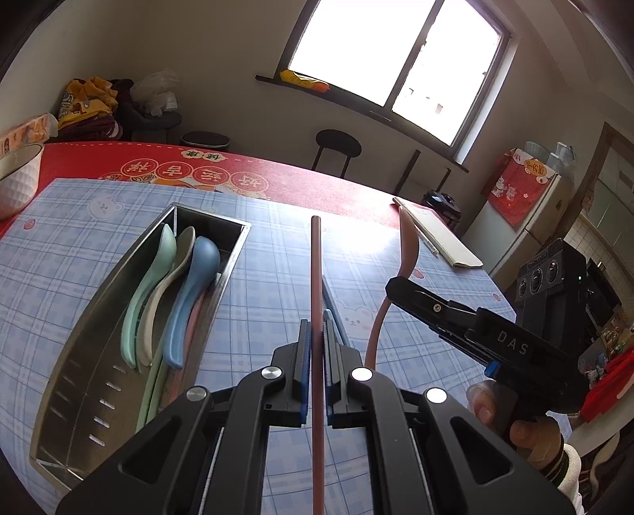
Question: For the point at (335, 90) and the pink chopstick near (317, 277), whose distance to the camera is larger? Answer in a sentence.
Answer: My answer is the point at (335, 90).

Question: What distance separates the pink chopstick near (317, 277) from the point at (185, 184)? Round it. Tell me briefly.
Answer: Around 32 cm, point to point.

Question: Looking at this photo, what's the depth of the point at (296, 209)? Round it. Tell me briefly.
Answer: About 39 cm.

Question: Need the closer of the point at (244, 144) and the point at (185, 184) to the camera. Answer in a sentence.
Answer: Pretty sure it's the point at (185, 184).

